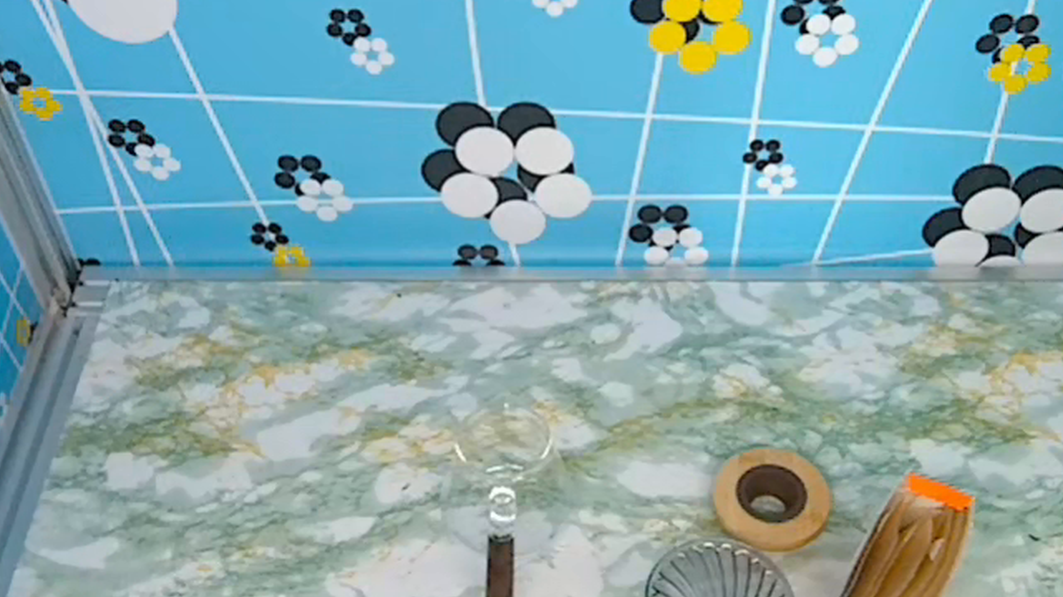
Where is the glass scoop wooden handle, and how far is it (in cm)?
(501, 554), 94.5 cm
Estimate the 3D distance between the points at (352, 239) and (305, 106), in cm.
17.2
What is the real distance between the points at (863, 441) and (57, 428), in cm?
74.0
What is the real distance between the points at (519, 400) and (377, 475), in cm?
14.8
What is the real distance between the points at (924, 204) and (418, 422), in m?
0.55
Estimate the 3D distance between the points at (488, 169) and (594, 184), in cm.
10.4
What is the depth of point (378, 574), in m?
1.02
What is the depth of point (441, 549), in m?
1.03
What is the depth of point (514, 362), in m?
1.16
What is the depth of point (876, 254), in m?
1.27
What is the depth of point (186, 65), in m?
1.09
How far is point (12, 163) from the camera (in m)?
1.14
